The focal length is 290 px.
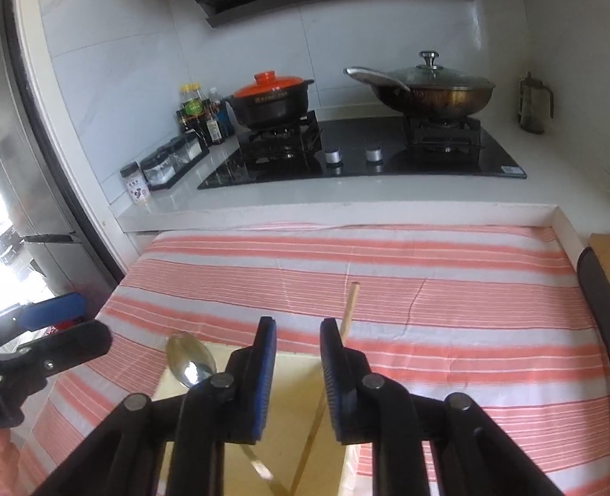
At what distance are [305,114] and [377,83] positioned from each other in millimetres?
349

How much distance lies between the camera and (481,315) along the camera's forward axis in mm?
319

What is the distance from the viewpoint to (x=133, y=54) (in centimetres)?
63.5

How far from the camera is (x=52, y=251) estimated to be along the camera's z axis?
851mm

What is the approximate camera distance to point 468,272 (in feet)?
1.244

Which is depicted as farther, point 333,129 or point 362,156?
point 333,129

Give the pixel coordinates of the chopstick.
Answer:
(350,307)

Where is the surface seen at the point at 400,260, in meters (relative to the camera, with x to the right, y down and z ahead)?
(0.149, 0.020, 0.429)

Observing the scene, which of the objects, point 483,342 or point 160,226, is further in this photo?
point 160,226

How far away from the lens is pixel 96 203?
0.600 meters

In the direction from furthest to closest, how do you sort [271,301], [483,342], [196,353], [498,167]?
[498,167]
[271,301]
[483,342]
[196,353]

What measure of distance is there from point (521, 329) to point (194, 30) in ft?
4.126

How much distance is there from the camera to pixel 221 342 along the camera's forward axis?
37.2 centimetres

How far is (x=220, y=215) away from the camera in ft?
1.864

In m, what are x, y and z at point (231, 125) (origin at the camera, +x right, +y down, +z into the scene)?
(-0.278, -0.468, 1.003)

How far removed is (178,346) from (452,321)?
316mm

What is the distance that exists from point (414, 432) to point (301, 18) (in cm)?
104.2

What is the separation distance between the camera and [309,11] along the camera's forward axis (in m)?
0.703
